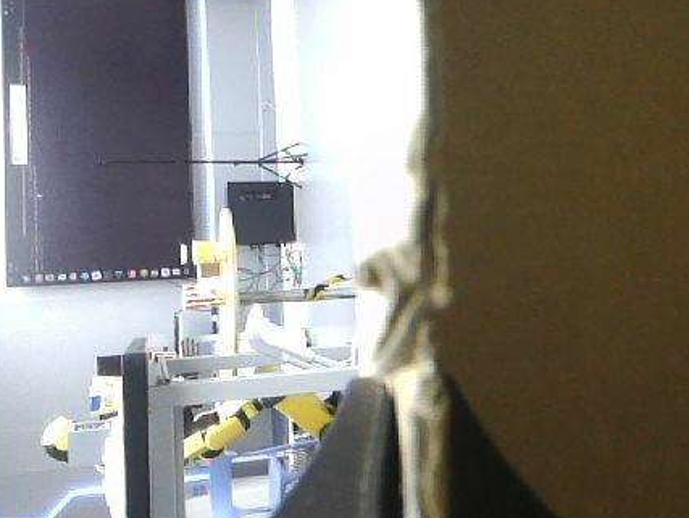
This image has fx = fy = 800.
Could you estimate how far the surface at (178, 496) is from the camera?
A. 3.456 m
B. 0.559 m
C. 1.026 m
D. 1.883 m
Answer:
D
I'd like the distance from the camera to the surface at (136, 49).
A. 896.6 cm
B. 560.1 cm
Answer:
B
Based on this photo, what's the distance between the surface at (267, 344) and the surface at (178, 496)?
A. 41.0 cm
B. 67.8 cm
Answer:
B
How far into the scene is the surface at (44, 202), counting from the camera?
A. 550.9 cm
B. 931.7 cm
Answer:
A
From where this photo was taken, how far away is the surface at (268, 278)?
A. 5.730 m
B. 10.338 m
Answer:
A
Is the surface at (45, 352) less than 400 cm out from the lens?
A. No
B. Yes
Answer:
A
